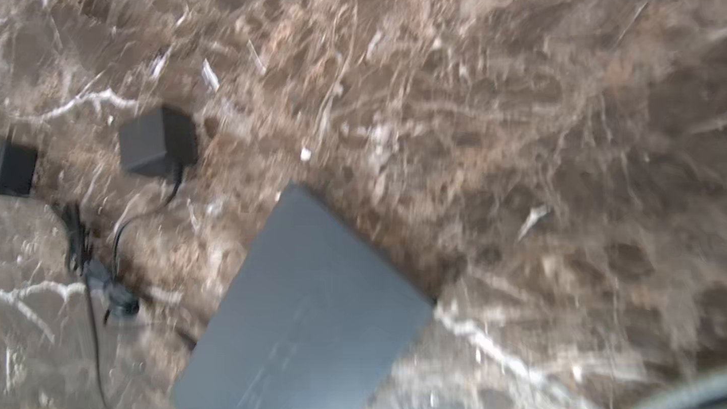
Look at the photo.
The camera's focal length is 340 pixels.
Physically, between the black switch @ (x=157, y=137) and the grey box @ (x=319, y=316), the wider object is the grey box.
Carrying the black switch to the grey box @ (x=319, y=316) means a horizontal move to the right in the frame.
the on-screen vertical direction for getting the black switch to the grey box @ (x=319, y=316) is down
